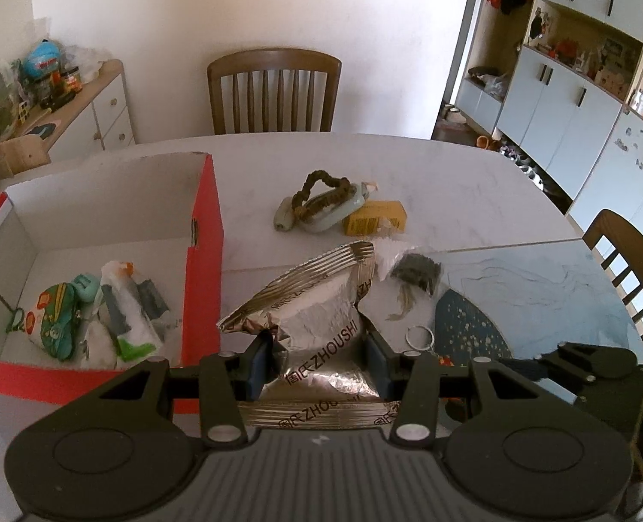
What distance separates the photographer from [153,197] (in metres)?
0.30

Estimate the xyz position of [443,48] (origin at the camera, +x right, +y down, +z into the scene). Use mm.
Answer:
(497, -865, 1031)

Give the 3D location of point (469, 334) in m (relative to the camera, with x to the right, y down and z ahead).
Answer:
(0.154, 0.076, 0.303)

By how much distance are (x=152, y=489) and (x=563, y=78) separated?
99.74 inches

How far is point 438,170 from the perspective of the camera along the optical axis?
504 millimetres

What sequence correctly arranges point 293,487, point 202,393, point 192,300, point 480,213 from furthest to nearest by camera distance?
point 480,213
point 192,300
point 202,393
point 293,487

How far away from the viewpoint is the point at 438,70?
1110 mm

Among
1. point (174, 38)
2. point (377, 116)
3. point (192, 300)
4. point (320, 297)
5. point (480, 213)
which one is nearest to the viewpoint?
point (320, 297)

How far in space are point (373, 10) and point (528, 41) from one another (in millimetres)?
1792

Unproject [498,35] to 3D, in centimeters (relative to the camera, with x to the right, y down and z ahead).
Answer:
(165.5, -210.4, 210.4)

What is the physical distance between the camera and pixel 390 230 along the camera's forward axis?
0.34 meters

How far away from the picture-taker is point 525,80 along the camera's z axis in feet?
5.86

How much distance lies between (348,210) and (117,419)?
1.033 ft

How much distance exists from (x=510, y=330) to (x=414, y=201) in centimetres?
22.2

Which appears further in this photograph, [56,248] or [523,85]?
[523,85]

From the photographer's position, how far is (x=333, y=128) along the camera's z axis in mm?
1247

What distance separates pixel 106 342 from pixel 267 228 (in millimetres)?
220

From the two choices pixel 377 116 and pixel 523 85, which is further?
pixel 523 85

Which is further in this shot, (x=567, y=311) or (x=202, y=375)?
(x=567, y=311)

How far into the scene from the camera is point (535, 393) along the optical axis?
6.6cm

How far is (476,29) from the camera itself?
2.10m

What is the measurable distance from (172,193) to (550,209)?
61.3 cm

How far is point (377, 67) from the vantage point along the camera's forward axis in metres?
1.07
